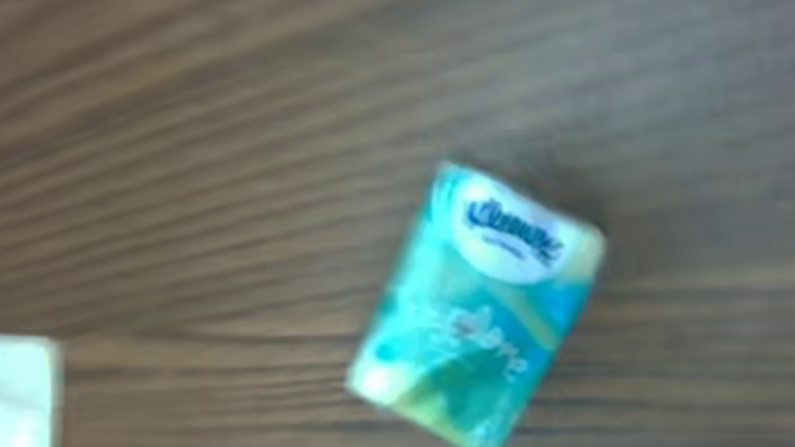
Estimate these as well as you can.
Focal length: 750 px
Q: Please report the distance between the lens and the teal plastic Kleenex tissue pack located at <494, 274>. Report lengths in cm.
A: Approx. 20.6 centimeters
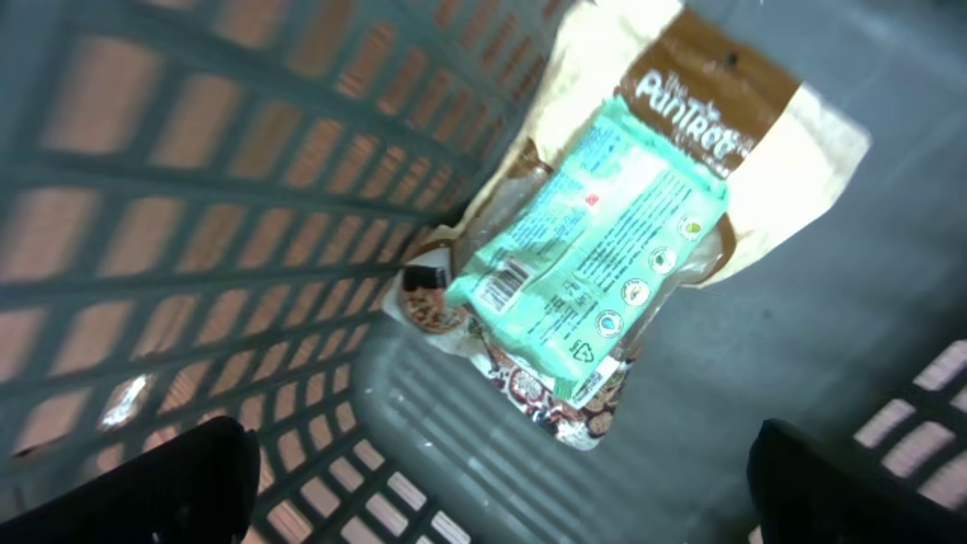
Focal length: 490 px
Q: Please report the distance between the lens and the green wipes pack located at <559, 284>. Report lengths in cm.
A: Approx. 22.8 centimeters
